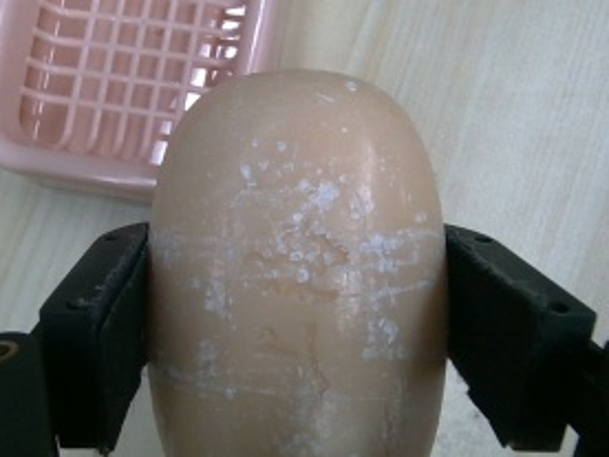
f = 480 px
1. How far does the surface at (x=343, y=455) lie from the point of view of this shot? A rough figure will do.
3 inches
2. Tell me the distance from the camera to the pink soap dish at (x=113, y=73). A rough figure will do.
6 inches
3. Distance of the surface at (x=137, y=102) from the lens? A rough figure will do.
6 inches
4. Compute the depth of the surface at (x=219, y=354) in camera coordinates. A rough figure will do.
3 inches
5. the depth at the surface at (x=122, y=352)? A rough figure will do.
3 inches
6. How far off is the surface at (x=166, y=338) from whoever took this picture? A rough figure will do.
3 inches
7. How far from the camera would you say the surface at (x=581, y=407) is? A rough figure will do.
3 inches
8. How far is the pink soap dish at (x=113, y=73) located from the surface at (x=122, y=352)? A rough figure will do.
4 inches
